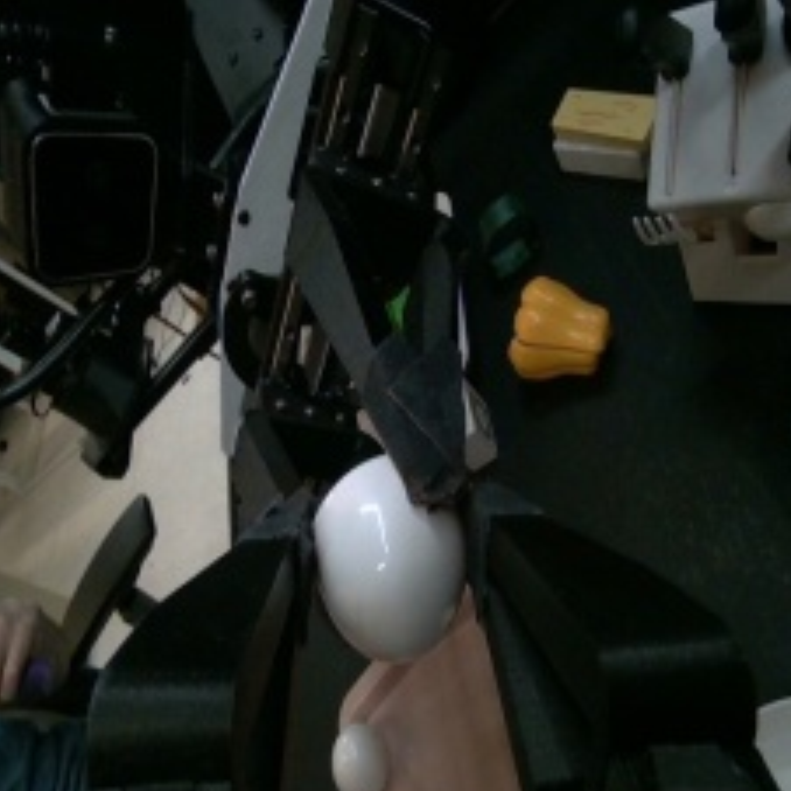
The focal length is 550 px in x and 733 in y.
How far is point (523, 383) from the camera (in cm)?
43.1
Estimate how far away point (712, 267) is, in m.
0.331
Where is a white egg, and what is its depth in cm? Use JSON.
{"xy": [358, 754], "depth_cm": 37.7}
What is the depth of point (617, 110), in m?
0.417
